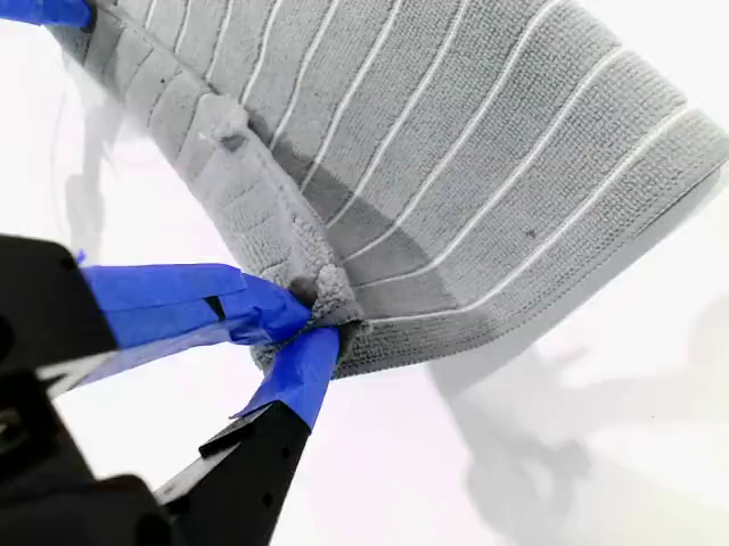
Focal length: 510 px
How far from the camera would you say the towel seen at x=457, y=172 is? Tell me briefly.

The towel seen at x=457, y=172 appears at a camera distance of 16.5 cm.

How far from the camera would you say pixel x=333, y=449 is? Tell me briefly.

Pixel x=333, y=449 appears at a camera distance of 22.6 cm.

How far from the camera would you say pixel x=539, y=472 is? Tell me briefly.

Pixel x=539, y=472 appears at a camera distance of 18.0 cm.

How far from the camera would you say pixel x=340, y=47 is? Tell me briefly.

Pixel x=340, y=47 appears at a camera distance of 18.1 cm.

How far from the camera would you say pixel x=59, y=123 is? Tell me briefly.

Pixel x=59, y=123 appears at a camera distance of 31.2 cm.

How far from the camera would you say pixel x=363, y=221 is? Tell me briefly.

Pixel x=363, y=221 appears at a camera distance of 19.0 cm.

